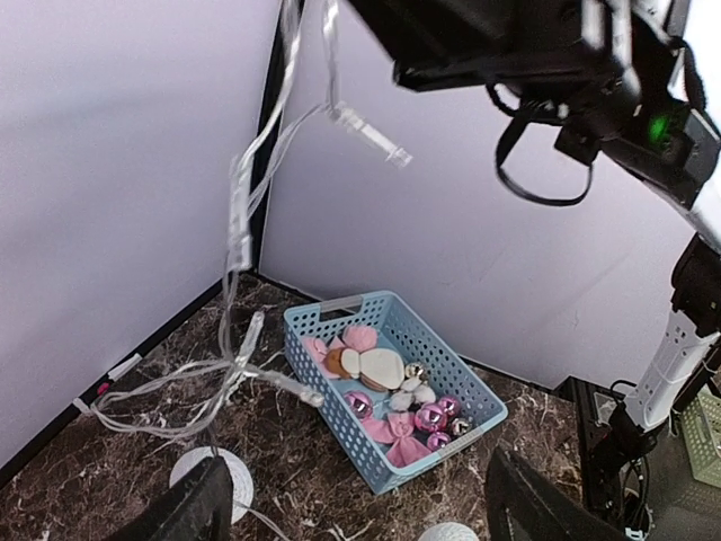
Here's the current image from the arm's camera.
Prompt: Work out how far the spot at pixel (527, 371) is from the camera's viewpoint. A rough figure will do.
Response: 0.73 meters.

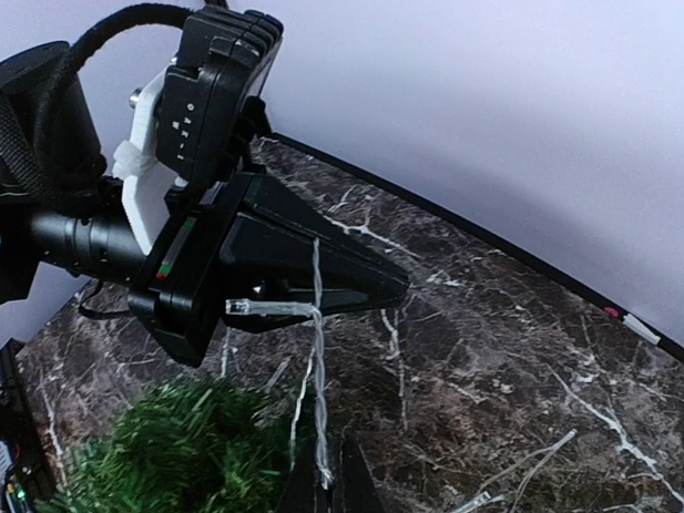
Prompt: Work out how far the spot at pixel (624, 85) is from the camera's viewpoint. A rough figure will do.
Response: 0.27 meters.

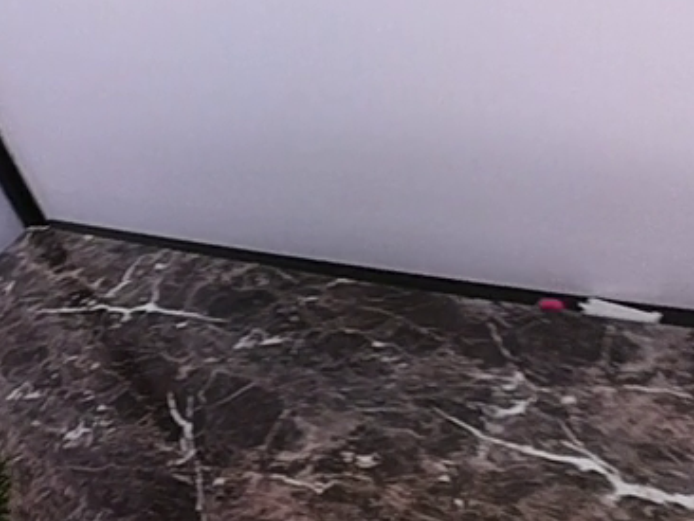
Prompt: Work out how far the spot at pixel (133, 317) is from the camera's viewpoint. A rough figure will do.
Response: 0.63 meters.

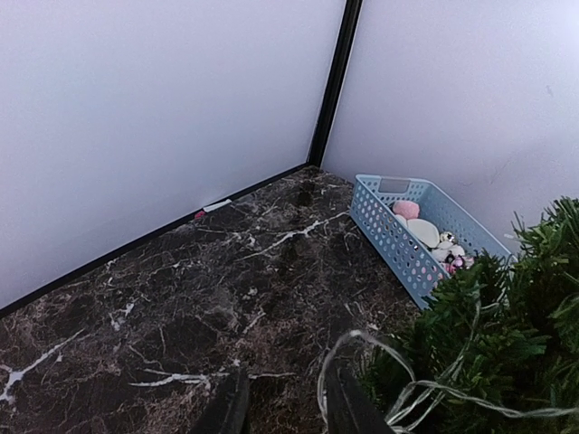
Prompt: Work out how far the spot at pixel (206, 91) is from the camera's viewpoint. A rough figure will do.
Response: 0.44 meters.

